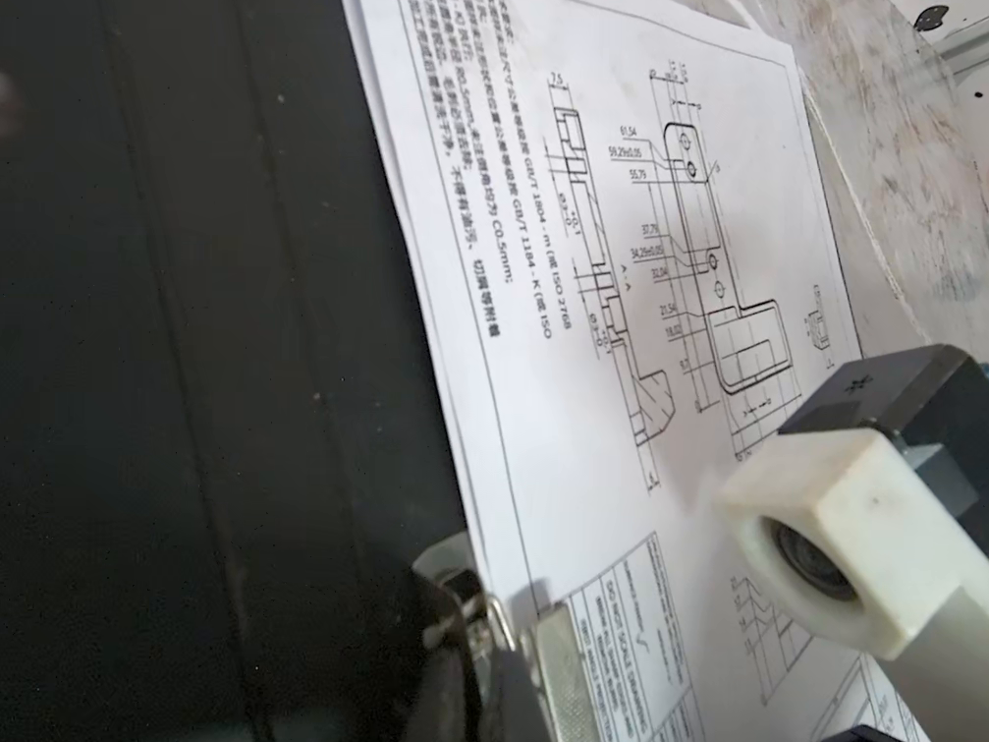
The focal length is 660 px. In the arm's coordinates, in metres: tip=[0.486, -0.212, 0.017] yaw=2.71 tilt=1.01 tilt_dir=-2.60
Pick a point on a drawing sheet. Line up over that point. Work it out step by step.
Drawing sheet: pixel (589, 124)
Spot straight below the gripper: (450, 695)
Offset right in the picture ≈ 0.042 m
Offset up in the picture ≈ 0.109 m
Picture right, in the arm's axes = (cos(yaw), sin(yaw)) = (cos(2.71), sin(2.71)) = (-0.908, 0.418)
Picture up, in the arm's axes = (-sin(yaw), cos(yaw)) = (-0.418, -0.908)
Move = offset right × picture right + offset up × picture up = 0.042 × (-0.908, 0.418) + 0.109 × (-0.418, -0.908) = (-0.084, -0.081) m
New position = tip + move = (0.486, -0.212) + (-0.084, -0.081) = (0.402, -0.293) m
Distance to move = √((-0.084)² + (-0.081)²) = 0.117 m
Lined up before moving (within 0.02 m)? 0.117 ≥ 0.02, so no
